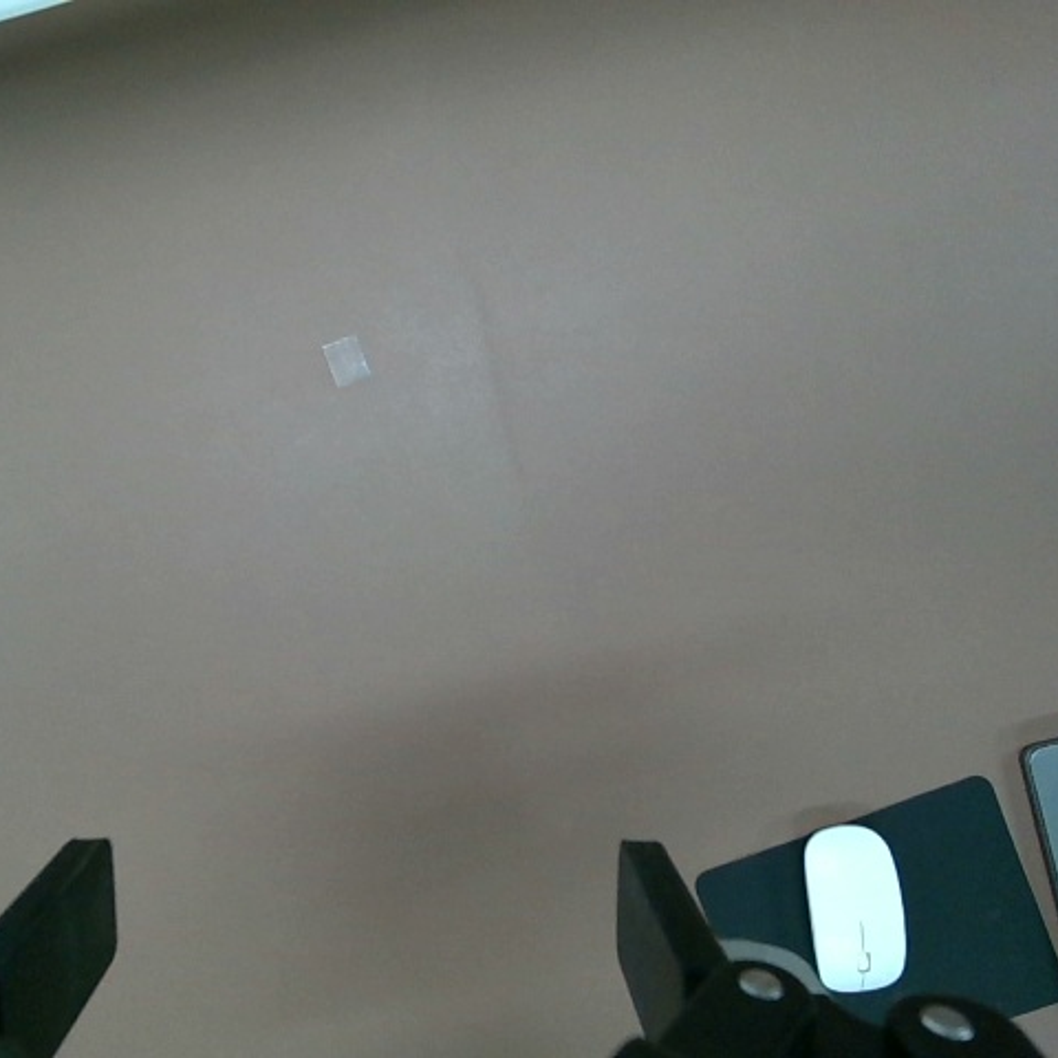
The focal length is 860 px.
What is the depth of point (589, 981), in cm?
58.1
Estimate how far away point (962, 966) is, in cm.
56.4
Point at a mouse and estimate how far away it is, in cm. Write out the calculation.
Pixel: (851, 880)
Endpoints: (846, 824), (865, 991)
Size in the image = √((865 - 846)² + (991 - 824)²) = 168 px
True size ≈ 10.9 cm
Depth = focal length × true size / size in the image = 860 × 10.9 / 168 = 55.8 cm
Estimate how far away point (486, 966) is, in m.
0.585
